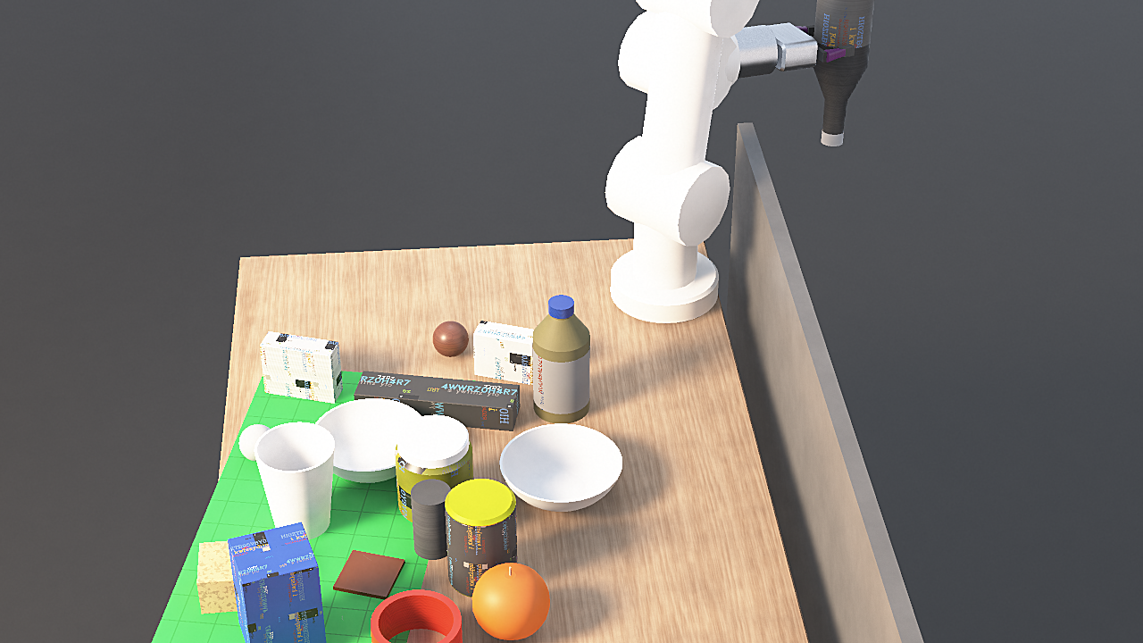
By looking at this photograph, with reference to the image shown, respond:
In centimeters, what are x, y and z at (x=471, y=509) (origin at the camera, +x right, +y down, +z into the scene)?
(-10.4, 19.4, 197.4)

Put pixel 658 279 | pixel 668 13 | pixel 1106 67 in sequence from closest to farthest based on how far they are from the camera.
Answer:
1. pixel 668 13
2. pixel 658 279
3. pixel 1106 67

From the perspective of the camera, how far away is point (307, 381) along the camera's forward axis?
2285 mm

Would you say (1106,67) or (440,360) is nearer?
(440,360)

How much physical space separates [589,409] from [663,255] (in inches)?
9.39

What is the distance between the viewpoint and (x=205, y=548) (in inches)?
79.53

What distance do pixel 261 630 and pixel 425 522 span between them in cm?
22.1

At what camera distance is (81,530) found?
10.623 ft

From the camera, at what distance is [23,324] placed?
12.224 ft

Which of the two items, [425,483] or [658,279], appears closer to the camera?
[425,483]

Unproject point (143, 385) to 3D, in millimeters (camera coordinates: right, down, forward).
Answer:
(-798, 119, 3567)

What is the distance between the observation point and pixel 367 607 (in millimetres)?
2012

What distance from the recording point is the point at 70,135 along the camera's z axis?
4.324 meters

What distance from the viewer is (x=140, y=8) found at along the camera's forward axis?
484.5cm

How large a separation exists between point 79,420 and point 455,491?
5.500ft

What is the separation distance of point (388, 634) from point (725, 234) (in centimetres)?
214.3

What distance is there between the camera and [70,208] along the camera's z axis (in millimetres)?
4071
